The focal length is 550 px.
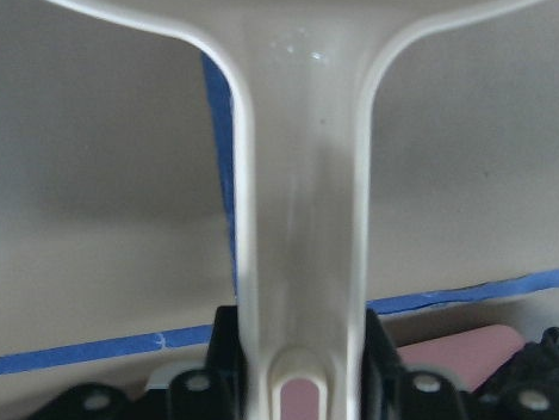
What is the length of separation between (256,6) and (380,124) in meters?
0.084

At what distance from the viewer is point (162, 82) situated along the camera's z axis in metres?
0.185

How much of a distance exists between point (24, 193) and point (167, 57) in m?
0.070

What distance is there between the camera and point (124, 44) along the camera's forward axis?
18.0cm

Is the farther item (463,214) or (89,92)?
(463,214)

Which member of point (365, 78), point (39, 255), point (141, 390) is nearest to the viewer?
point (365, 78)

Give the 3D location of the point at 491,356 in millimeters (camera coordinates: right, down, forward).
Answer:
(84, 58, 221)

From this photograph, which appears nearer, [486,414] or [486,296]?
[486,414]

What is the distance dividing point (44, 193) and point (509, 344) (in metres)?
0.189

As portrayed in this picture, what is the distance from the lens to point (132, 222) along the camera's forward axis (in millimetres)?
201

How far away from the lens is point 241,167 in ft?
0.426

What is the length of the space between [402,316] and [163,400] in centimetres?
14.9

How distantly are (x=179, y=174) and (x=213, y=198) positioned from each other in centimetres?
1.5

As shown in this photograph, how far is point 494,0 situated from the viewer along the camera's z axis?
126 mm

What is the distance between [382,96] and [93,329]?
0.142 metres

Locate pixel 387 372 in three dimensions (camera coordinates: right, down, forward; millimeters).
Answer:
(23, 34, 116)

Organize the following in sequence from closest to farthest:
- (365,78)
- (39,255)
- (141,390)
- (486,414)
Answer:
(486,414) → (365,78) → (39,255) → (141,390)

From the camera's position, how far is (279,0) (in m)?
0.134

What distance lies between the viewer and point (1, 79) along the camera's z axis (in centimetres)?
17.7

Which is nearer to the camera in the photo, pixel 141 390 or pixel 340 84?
pixel 340 84

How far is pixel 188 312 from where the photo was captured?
21.8cm

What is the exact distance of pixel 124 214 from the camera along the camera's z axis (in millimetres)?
200

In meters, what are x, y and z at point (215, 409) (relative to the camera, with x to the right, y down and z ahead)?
(-0.011, 0.035, 0.095)
